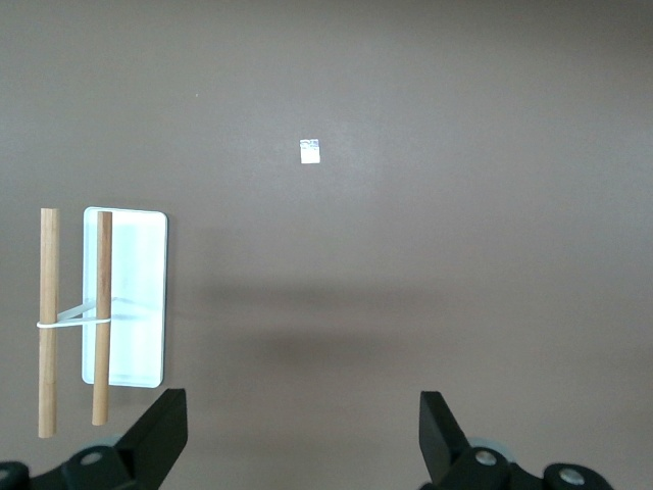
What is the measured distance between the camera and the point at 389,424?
561 mm

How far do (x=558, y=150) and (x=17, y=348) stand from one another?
785mm

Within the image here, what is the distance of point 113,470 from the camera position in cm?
9.9

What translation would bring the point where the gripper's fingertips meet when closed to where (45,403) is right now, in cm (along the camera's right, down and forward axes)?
(-28.3, 9.7, 24.0)

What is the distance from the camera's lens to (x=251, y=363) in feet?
1.798

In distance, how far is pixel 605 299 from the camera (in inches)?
21.70

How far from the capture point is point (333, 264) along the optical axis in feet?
1.764

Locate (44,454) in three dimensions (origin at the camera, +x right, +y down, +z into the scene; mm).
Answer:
(-402, 289, 553)

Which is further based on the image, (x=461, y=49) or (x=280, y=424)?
(x=280, y=424)

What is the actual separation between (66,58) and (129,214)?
0.701ft

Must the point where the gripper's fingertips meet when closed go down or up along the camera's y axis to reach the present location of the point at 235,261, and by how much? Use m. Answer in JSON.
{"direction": "up", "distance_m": 0.045}

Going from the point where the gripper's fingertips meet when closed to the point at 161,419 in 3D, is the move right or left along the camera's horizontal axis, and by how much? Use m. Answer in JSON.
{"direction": "left", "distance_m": 0.045}

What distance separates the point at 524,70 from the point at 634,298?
35.1cm

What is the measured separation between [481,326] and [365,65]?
1.264 ft

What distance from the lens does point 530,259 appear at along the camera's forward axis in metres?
0.543

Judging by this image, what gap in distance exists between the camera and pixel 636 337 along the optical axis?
55.7cm

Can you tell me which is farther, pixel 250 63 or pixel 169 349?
pixel 169 349

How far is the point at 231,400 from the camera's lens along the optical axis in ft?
1.812

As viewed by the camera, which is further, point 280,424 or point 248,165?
point 280,424

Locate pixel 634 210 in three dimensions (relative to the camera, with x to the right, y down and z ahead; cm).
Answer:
(42.0, -5.3, 54.0)

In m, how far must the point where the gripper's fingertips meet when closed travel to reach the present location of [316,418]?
0.431

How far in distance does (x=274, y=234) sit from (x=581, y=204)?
420 millimetres

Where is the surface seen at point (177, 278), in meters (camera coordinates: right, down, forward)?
(-0.207, 0.039, 0.534)

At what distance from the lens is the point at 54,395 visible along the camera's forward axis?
41.0 centimetres

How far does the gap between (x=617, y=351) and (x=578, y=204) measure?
8.66 inches
